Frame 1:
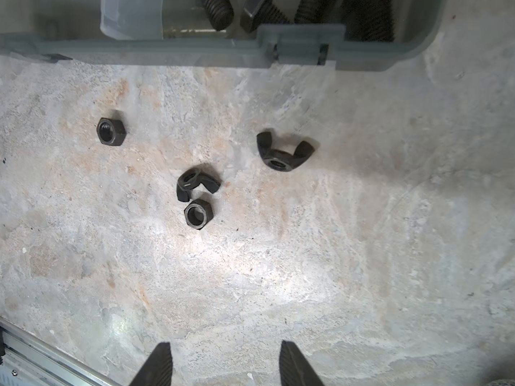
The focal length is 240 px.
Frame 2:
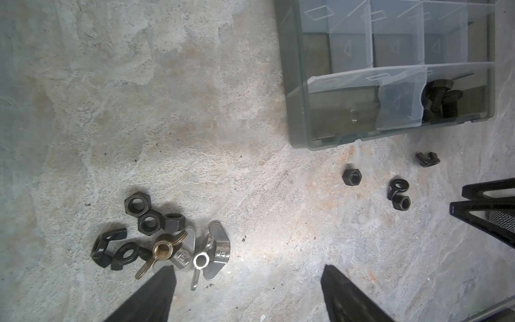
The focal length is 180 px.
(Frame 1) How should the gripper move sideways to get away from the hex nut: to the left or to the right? Right.
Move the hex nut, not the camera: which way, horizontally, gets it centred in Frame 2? Right.
